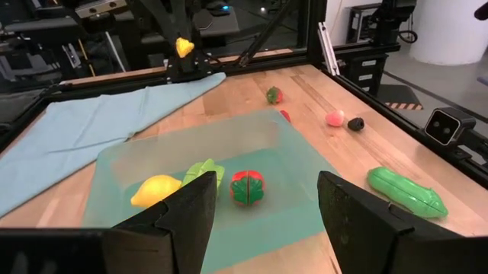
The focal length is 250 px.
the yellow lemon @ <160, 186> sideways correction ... 11.5 centimetres to the left
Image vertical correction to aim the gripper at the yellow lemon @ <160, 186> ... Down
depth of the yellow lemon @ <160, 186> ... 29.9 centimetres
